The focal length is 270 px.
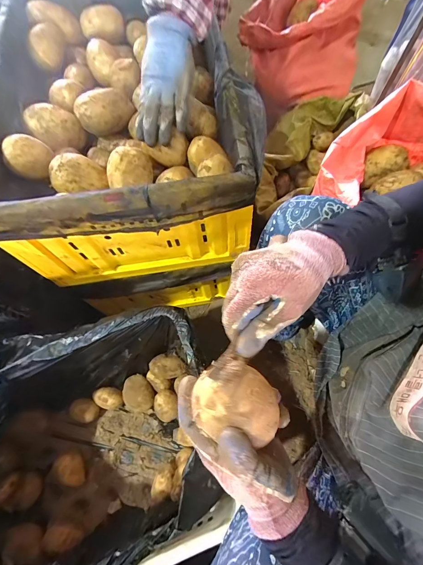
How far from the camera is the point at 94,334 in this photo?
0.474m

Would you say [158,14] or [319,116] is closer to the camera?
[158,14]

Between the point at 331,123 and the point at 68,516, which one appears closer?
the point at 68,516

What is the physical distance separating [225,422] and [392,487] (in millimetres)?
194

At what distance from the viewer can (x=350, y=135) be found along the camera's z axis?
0.483m

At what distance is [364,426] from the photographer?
285 mm

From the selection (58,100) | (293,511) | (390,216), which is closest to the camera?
(293,511)

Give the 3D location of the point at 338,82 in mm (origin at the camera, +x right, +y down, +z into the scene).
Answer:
(383, -578, 830)

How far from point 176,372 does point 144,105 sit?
52.2 centimetres

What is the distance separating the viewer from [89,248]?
512 millimetres

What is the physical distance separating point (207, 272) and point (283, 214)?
11.62 inches

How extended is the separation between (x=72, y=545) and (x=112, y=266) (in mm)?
577

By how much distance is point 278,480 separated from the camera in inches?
8.48

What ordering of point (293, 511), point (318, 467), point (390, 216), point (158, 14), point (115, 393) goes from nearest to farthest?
point (293, 511) → point (390, 216) → point (318, 467) → point (158, 14) → point (115, 393)

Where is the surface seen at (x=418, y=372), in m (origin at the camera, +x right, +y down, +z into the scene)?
(0.214, 0.095, 0.249)

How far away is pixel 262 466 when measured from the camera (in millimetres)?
209

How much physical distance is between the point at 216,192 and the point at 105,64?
402 millimetres

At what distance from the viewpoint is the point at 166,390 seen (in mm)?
651

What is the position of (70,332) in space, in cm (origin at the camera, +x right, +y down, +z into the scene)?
(-23.0, 9.0, 47.9)

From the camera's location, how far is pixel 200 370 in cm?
42.6

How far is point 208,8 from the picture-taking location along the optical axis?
447mm

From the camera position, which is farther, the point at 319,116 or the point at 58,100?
the point at 319,116

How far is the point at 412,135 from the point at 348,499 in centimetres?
59.9
